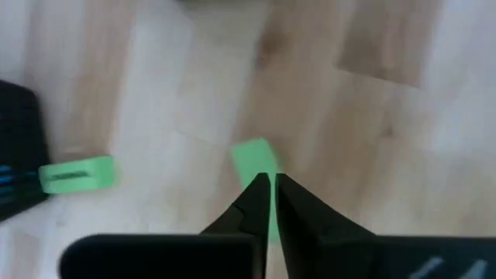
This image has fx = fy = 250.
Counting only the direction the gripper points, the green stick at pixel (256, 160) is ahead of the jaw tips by 3 centimetres.
